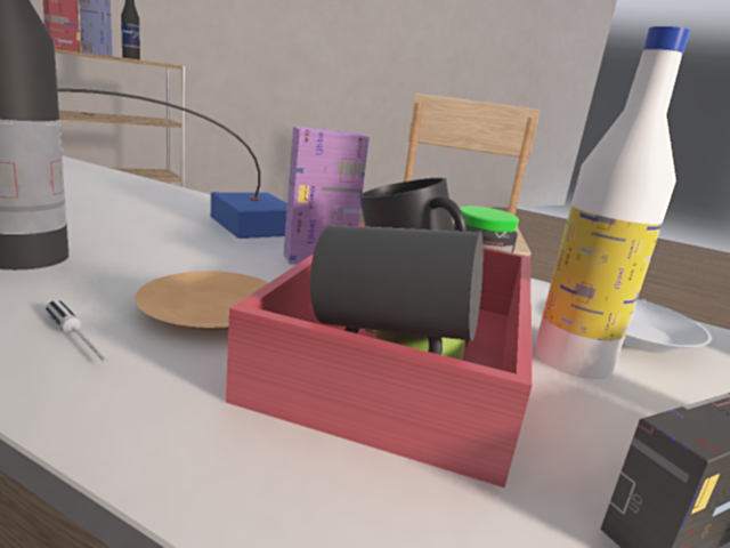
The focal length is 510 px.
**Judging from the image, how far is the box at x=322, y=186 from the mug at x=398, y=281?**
Looks like 0.355 metres.

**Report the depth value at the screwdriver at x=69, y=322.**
Roughly 0.429 metres.

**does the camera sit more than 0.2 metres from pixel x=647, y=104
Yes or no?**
yes

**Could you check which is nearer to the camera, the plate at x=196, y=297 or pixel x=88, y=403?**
pixel x=88, y=403

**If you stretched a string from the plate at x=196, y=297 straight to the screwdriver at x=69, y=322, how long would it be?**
Estimated: 0.125 metres.

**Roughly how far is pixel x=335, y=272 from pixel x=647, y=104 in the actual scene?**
Estimated: 0.297 metres.

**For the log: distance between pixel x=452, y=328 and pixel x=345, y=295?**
I'd say 0.072 metres.

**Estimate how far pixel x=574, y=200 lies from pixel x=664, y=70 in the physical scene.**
About 0.121 metres.

